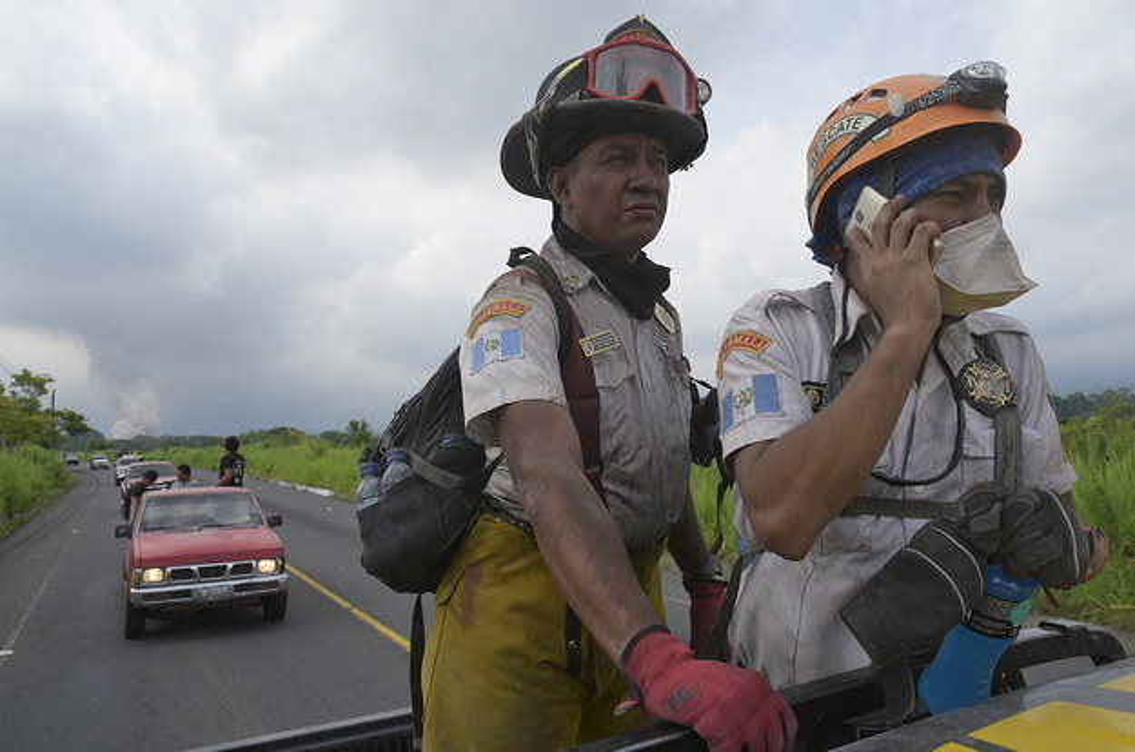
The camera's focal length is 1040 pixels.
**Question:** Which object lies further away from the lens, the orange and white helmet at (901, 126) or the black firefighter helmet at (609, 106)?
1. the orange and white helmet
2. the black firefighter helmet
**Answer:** 2

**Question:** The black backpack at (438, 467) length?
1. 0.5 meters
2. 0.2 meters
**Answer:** 1

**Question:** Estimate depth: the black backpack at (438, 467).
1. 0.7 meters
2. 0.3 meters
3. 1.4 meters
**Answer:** 3

